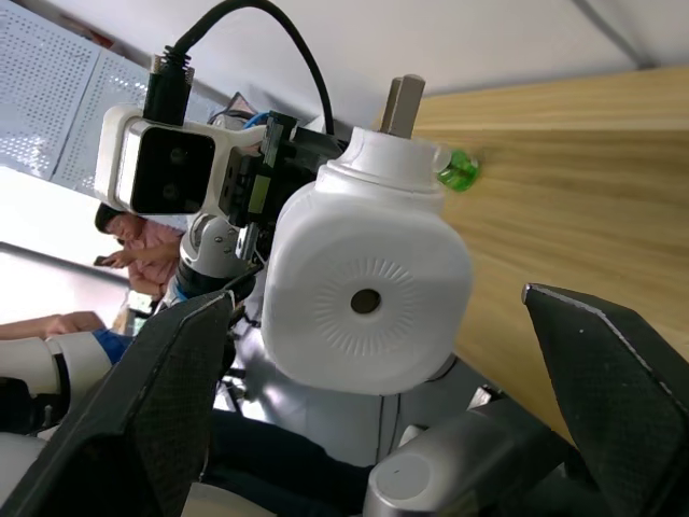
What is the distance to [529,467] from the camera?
0.452 m

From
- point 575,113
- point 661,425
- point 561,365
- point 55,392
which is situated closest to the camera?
point 661,425

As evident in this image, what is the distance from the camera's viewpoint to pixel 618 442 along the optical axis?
7.0 cm

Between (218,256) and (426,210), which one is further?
(218,256)

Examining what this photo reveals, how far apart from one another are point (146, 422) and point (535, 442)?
0.501m

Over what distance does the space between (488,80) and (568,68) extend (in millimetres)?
127

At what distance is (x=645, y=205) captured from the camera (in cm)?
31.1

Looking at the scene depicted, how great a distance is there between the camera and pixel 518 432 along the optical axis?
1.516ft

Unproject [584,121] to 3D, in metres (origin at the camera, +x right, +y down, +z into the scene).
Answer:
(0.221, -0.125, 0.382)

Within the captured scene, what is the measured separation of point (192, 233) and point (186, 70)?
0.495 feet

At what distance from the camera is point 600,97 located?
374mm

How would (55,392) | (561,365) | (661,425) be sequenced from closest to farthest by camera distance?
(661,425), (561,365), (55,392)

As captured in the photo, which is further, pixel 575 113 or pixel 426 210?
pixel 575 113

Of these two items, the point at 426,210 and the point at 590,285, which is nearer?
the point at 426,210

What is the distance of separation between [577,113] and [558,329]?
38.0cm

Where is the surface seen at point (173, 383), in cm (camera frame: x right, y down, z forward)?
(-2.8, 2.1, 7.0)

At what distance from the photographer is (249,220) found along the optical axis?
0.696ft

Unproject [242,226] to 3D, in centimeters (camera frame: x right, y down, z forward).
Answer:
(-5.2, -1.6, 21.6)

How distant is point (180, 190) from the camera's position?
19.3cm

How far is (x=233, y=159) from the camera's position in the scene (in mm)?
206

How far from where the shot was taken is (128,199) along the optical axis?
7.10 inches

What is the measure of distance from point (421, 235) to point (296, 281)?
3.2 centimetres

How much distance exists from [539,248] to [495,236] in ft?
0.183
